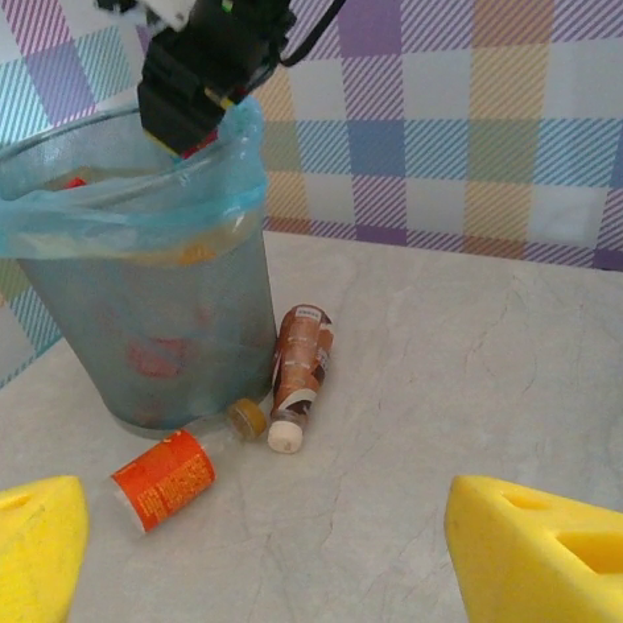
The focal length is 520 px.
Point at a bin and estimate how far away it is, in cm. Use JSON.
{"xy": [139, 293], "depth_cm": 41.1}
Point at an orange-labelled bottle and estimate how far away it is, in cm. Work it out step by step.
Position in the image: (165, 479)
Edges: (179, 430), (214, 479)
Size in the image = sqrt((214 - 179)^2 + (479 - 430)^2) = 60 px
Actual size ≈ 5.4 cm
Depth = focal length * actual size / size in the image = 520 * 5.4 / 60 = 46.8 cm
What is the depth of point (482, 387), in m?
0.525
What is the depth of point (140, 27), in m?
0.804
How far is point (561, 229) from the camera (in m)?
0.709
